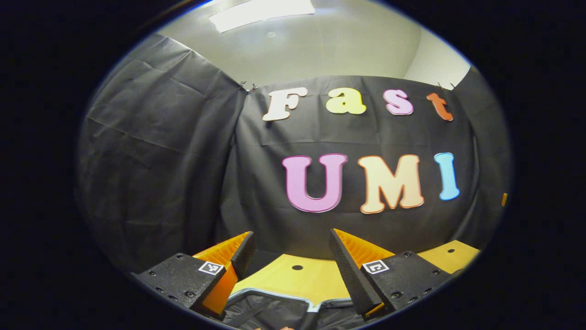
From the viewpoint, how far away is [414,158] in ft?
1.700

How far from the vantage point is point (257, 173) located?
0.785 m

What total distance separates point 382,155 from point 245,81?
1142mm

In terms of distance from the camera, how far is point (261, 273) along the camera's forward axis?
1.548 feet

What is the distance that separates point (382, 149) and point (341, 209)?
15.12 inches

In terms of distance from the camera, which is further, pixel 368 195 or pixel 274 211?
pixel 274 211

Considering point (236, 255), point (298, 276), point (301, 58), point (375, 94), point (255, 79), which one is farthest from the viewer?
point (255, 79)

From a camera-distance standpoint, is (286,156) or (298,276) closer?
(298,276)

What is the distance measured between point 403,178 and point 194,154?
1004 mm

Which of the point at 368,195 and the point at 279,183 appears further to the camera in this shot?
the point at 279,183

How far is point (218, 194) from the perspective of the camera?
0.753 m

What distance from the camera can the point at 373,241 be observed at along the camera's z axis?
0.530 meters

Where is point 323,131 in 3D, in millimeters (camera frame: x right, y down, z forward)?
(160, -211, 720)

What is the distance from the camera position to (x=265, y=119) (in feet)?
2.781

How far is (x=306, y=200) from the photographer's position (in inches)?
26.47

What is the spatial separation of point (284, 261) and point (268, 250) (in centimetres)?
14.5

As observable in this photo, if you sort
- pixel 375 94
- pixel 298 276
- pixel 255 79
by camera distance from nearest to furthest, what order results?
pixel 298 276 < pixel 375 94 < pixel 255 79

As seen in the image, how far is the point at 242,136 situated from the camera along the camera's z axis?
0.860 m

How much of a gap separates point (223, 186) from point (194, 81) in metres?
0.727

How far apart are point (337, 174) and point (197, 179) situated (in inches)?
26.70

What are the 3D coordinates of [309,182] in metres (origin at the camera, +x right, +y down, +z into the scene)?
(0.078, 0.078, 0.685)

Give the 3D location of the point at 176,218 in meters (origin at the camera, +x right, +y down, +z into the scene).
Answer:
(-0.524, 0.262, 0.466)

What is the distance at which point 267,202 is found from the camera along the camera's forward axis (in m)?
0.747
